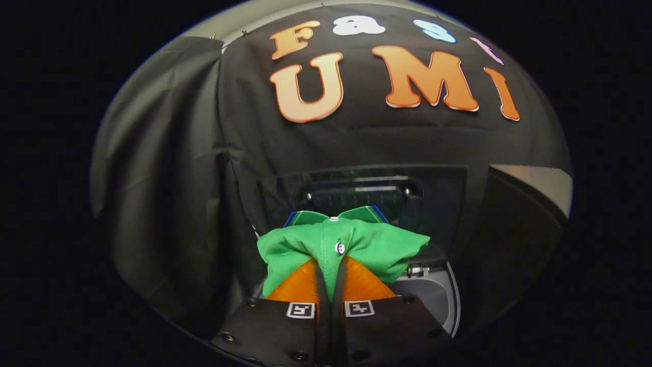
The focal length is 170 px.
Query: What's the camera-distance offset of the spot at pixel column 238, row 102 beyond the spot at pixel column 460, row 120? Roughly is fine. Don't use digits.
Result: Twenty-one centimetres.
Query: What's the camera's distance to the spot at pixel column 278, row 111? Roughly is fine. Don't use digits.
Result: Sixty centimetres.
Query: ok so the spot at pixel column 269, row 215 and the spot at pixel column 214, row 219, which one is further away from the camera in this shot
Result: The spot at pixel column 269, row 215.
